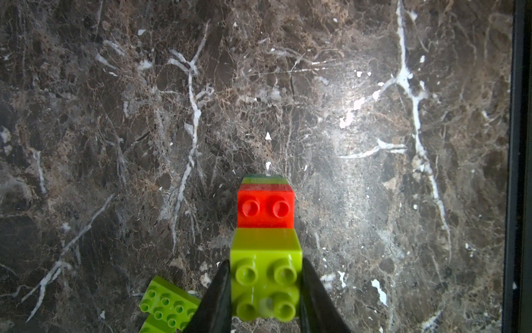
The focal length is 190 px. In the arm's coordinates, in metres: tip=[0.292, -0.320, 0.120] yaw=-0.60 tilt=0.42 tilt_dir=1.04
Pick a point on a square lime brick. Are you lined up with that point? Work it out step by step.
Square lime brick: at (266, 253)
Going straight down, the gripper lands at: (261, 267)
Error right in the picture: about 0.003 m
Error up in the picture: about 0.014 m
Picture right, in the arm's axes = (cos(yaw), sin(yaw)) = (cos(-0.60), sin(-0.60)) = (0.825, -0.565)
Picture up, in the arm's axes = (-sin(yaw), cos(yaw)) = (0.565, 0.825)
Move = error right * picture right + error up * picture up = 0.003 * (0.825, -0.565) + 0.014 * (0.565, 0.825) = (0.010, 0.010) m
New position = tip + move = (0.292, -0.320) + (0.010, 0.010) = (0.302, -0.310) m
Distance to move = sqrt(0.010^2 + 0.010^2) = 0.014 m
Lined up (within 0.02 m)? 0.014 < 0.02, so yes
